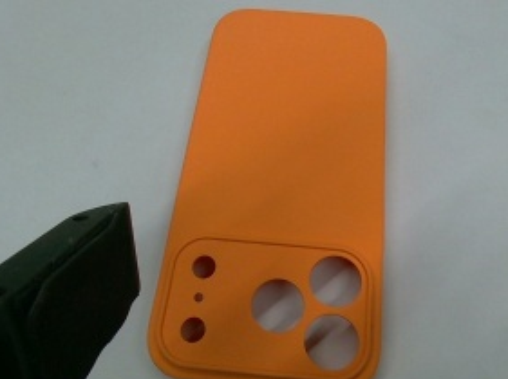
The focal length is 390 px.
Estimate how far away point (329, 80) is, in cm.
16.1
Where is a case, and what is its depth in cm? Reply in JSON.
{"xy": [290, 154], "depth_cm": 14.9}
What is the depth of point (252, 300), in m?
0.129
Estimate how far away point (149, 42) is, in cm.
18.2
